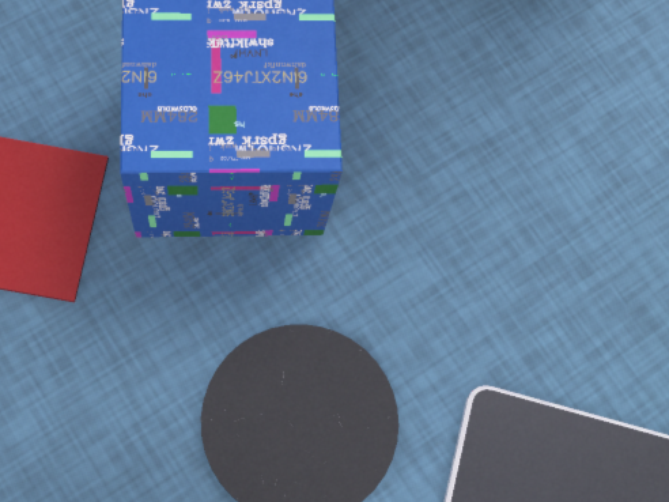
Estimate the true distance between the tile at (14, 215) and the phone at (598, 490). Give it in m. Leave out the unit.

0.314

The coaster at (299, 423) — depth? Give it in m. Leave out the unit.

0.517

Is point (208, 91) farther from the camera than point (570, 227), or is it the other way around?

point (570, 227)

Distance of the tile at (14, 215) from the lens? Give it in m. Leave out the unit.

0.533

